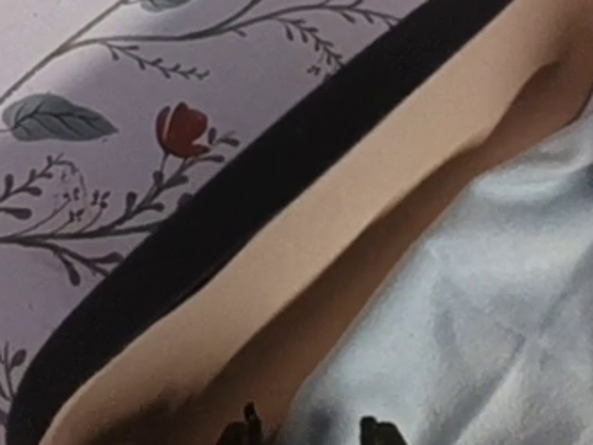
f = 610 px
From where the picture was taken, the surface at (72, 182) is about 11.5 cm away.
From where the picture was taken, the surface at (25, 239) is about 11.1 cm away.
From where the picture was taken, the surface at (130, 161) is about 12.0 cm away.
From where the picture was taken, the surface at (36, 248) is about 11.2 cm away.
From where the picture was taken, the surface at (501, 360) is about 11.3 cm away.
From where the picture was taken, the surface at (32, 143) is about 11.4 cm away.
